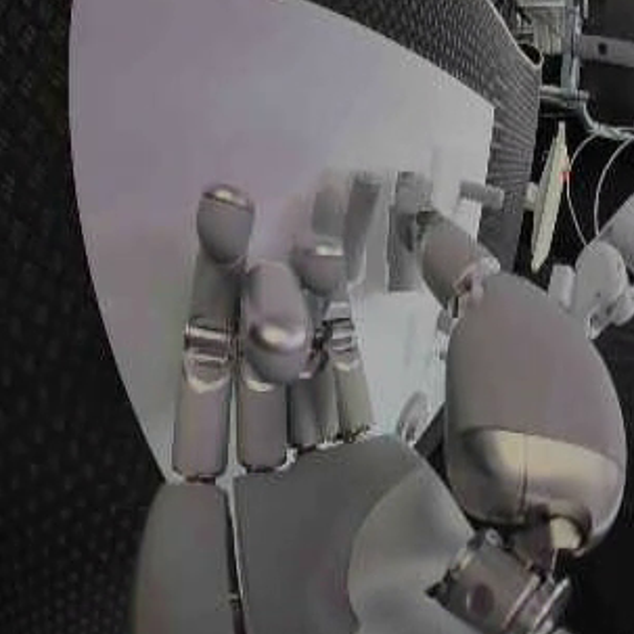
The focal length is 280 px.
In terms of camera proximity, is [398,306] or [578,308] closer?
[398,306]

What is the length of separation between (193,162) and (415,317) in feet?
0.718

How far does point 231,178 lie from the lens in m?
0.111

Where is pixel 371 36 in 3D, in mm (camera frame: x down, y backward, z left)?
(-129, -127, -26)

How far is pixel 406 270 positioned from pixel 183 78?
0.467ft

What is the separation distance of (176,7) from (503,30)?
39.3 cm

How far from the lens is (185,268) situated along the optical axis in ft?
0.364

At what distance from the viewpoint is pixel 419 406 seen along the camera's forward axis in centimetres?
33.1

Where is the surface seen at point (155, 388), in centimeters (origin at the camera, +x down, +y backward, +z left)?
(2.6, -11.6, 7.2)

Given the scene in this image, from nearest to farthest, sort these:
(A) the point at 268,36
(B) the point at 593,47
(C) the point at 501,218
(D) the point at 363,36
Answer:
(A) the point at 268,36
(D) the point at 363,36
(C) the point at 501,218
(B) the point at 593,47

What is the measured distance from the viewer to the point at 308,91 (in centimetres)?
11.7

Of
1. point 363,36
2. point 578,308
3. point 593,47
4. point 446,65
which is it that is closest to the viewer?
point 363,36

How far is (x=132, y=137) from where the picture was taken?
0.081m

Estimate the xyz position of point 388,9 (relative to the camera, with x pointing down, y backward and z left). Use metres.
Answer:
(-0.151, -0.127, -0.037)

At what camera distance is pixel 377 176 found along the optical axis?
0.164m

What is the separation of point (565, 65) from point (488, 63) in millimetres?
1010

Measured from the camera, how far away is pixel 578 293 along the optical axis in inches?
11.47

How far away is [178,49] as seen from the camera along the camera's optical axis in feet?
0.260

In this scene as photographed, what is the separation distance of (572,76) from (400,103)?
3.952 feet

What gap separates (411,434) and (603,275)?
32.5 cm

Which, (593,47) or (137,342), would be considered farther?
(593,47)

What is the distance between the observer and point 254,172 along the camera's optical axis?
116 mm

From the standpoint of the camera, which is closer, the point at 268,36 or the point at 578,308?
the point at 268,36
